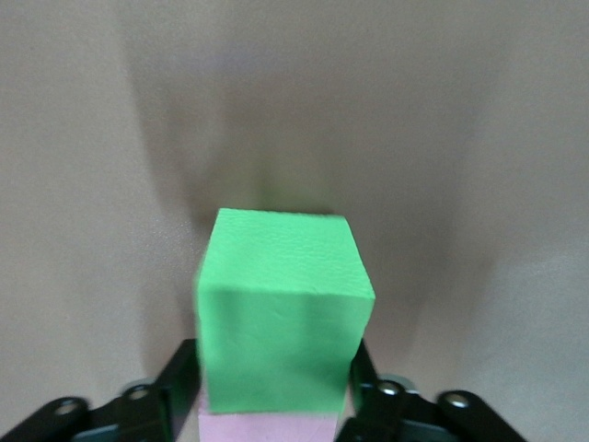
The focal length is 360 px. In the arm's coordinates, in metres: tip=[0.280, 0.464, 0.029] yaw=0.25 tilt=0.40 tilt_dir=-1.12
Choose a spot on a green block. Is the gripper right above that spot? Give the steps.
Green block: pixel (275, 312)
Going straight down, the gripper lands at: (273, 352)
Offset right in the image ≈ 0.002 m
Offset up in the image ≈ 0.048 m
Image right, in the arm's axes = (cos(yaw), sin(yaw)) = (cos(0.25), sin(0.25)) = (0.969, 0.247)
Image up, in the arm's axes = (-sin(yaw), cos(yaw)) = (-0.247, 0.969)
Move = offset right × image right + offset up × image up = 0.002 × (0.969, 0.247) + 0.048 × (-0.247, 0.969) = (-0.010, 0.047) m
Target = tip + move = (0.280, 0.464) + (-0.010, 0.047) = (0.270, 0.511) m
Length of the move = √((-0.010)² + 0.047²) = 0.048 m
Lined up (within 0.02 m)? 0.048 ≥ 0.02, so no
